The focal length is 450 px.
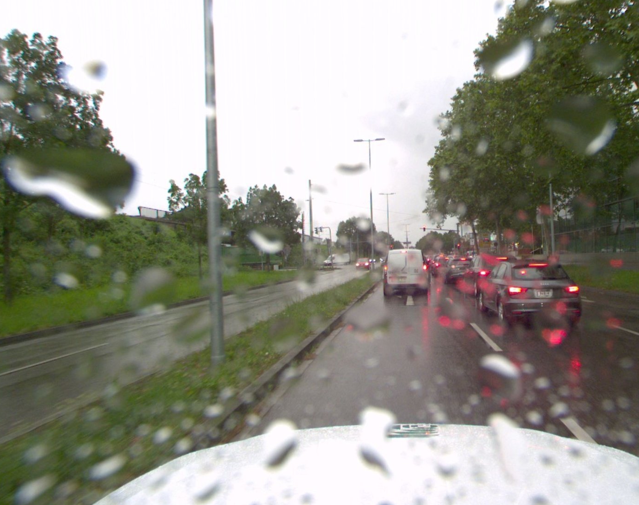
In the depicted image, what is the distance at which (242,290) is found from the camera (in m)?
27.1

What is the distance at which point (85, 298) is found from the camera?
20263 millimetres

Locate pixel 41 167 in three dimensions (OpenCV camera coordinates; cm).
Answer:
(-824, -256, 1538)

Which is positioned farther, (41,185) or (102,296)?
(102,296)

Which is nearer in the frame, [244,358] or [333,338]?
[244,358]

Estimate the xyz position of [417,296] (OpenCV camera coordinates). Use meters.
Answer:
(3.79, 1.65, 16.46)

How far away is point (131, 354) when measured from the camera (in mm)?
8782

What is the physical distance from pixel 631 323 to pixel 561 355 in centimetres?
172

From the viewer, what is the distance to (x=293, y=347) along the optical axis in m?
7.02

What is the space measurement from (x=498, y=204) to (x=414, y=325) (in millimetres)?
26380

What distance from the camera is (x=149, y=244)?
38964 mm

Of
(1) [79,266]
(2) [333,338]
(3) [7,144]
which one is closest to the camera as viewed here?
(2) [333,338]

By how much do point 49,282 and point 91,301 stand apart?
4.46 metres

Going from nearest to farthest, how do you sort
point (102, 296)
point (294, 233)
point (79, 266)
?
point (102, 296), point (79, 266), point (294, 233)

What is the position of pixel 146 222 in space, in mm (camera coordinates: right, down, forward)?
(-15490, -2789, 45211)

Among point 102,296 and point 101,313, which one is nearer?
point 101,313

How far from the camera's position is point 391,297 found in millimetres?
16780

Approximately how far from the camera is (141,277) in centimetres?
2977

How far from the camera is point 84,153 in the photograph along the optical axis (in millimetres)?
17864

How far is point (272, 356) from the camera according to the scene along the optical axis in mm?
6351

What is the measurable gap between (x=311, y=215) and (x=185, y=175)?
119 ft

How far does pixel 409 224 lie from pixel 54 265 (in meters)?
19.9

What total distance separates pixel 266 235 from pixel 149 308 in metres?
28.9
